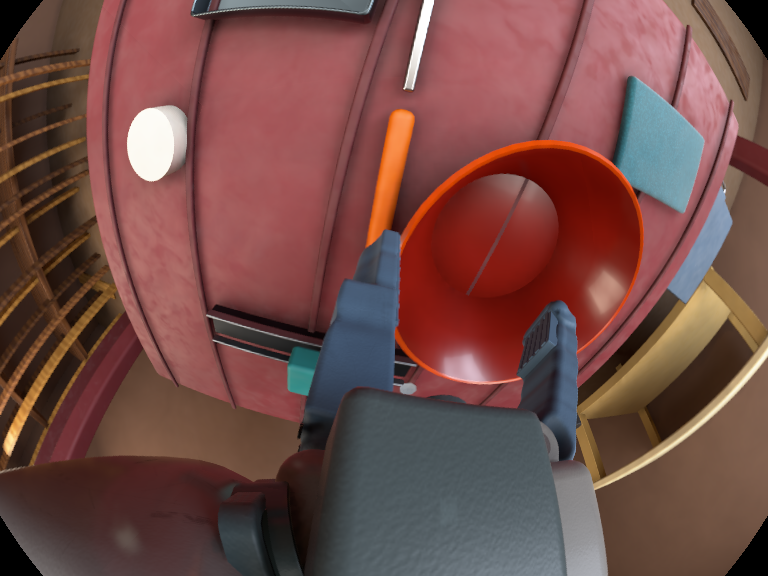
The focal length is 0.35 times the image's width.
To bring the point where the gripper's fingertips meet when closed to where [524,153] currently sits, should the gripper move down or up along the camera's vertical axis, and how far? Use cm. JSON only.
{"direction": "up", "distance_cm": 6.4}

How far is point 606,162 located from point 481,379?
0.708 feet

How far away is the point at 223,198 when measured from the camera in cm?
23.1

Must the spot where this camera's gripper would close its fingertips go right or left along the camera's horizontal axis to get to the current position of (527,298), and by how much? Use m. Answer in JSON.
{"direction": "right", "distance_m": 0.156}

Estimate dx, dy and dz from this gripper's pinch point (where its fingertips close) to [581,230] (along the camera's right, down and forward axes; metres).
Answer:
(0.184, -0.039, 0.056)

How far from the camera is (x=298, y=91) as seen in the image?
0.572 ft

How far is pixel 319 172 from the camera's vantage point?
0.720 feet

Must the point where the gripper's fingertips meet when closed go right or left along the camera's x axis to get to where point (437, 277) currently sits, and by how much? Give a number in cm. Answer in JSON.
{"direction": "right", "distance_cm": 4.9}

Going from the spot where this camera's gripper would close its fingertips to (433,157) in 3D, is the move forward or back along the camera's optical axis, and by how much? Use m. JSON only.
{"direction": "forward", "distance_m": 0.060}

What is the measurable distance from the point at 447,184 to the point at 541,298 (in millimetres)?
202

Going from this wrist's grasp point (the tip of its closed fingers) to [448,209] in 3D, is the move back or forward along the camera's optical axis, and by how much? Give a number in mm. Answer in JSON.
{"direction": "forward", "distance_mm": 80}

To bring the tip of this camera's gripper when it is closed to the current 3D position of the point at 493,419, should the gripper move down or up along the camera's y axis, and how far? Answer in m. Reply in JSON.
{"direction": "down", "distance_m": 0.035}

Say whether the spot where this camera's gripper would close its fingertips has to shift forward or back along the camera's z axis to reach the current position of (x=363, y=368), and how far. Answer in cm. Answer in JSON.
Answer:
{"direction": "back", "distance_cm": 8.4}

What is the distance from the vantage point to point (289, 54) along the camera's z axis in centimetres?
15.3

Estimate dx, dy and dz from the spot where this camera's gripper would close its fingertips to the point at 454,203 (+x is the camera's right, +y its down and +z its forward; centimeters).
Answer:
(5.8, -5.9, 7.7)

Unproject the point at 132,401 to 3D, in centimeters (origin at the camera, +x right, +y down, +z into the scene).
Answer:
(-181.9, 82.1, 121.1)

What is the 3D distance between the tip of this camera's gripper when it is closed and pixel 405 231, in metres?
0.017

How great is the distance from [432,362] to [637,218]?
0.212m

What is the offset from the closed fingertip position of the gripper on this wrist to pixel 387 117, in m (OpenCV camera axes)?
(-0.002, -0.123, 0.040)

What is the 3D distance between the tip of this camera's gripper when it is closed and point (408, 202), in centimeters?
10.7
